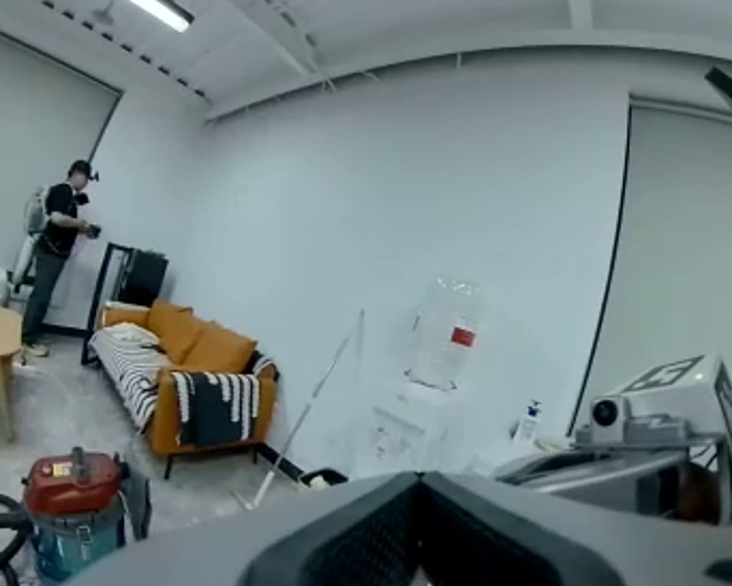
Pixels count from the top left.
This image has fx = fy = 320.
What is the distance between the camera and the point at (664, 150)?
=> 3.8 feet.
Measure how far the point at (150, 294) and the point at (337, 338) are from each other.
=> 7.5 feet.
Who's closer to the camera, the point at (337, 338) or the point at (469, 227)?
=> The point at (469, 227).
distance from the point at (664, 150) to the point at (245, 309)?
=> 9.0 feet.
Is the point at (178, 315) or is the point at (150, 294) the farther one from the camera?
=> The point at (150, 294).
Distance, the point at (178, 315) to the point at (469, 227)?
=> 7.4 feet.
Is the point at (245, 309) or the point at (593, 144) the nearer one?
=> The point at (593, 144).
